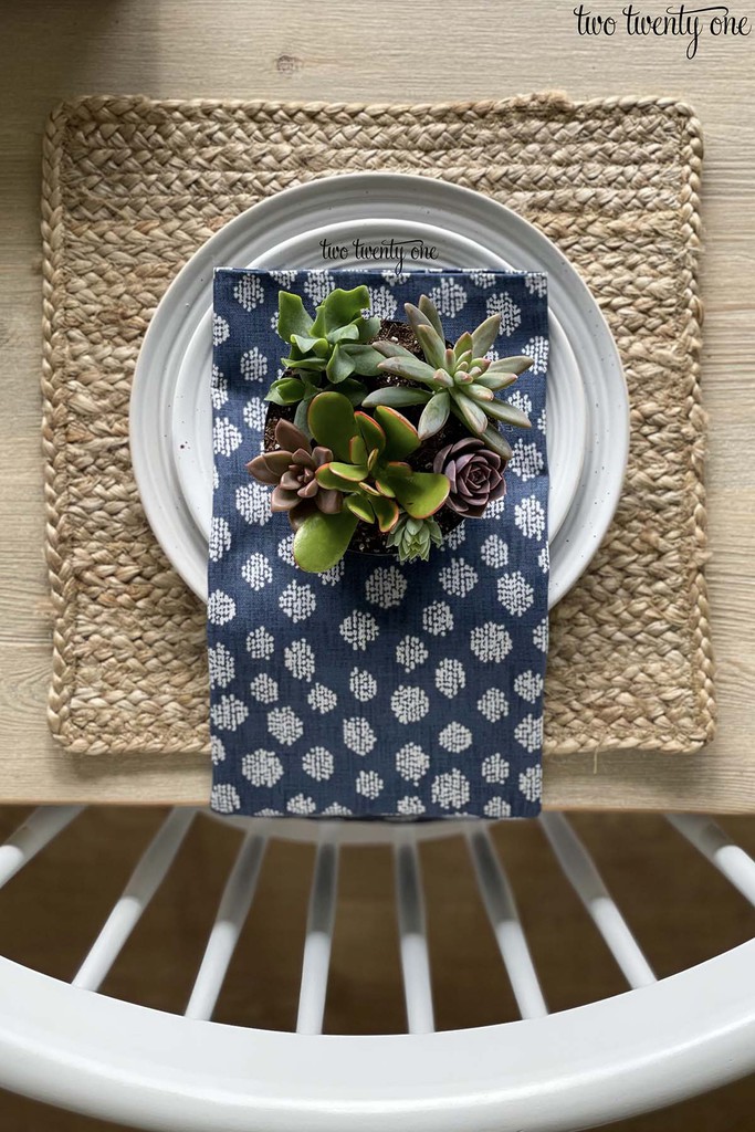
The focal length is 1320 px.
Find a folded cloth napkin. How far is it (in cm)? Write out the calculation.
Position in the image: (375, 621)
Edges: (375, 273), (379, 816)
Apparent size = √((379 - 375)² + (816 - 273)²) = 543 px
Physical size ≈ 29.9 cm
Distance from the camera = focal length · physical size / apparent size = 1320 · 29.9 / 543 = 72.7 cm
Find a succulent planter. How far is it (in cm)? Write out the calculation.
Position in the image: (383, 429)
Edges: (317, 572), (434, 310)
Apparent size = √((434 - 317)² + (572 - 310)²) = 287 px
Physical size ≈ 14.2 cm
Distance from the camera = focal length · physical size / apparent size = 1320 · 14.2 / 287 = 65.3 cm
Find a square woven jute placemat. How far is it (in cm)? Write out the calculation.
Position in the image: (255, 154)
Edges: (43, 363), (700, 408)
Apparent size = √((700 - 43)² + (408 - 363)²) = 659 px
Physical size ≈ 37.1 cm
Distance from the camera = focal length · physical size / apparent size = 1320 · 37.1 / 659 = 74.3 cm
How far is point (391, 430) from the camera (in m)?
0.641
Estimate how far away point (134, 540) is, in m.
0.750
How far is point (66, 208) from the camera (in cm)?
74.0
